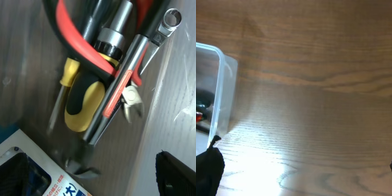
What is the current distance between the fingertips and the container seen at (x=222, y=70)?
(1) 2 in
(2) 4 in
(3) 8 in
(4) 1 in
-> 3
